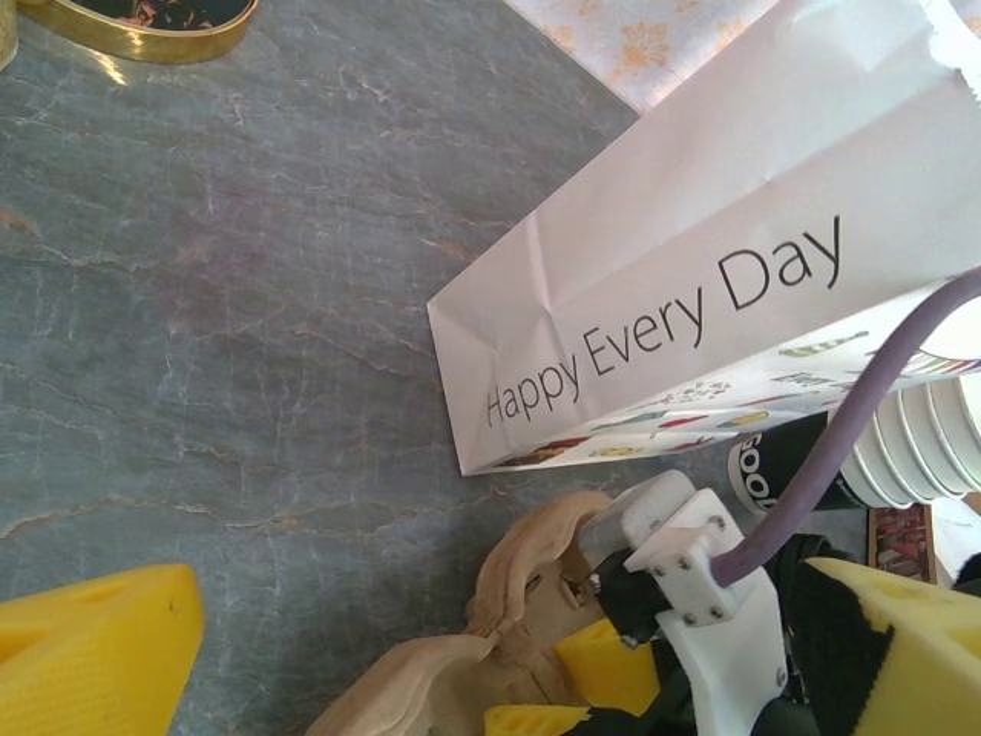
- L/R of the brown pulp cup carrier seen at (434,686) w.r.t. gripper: left
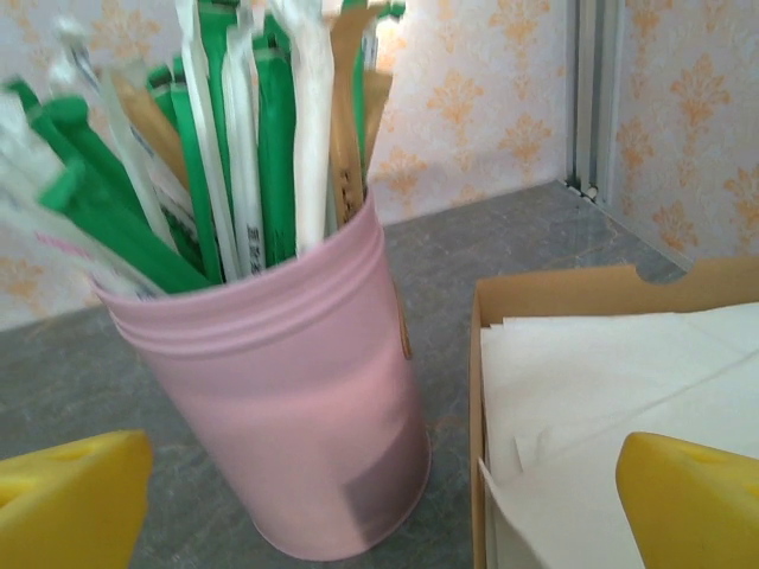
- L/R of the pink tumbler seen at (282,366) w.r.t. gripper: left
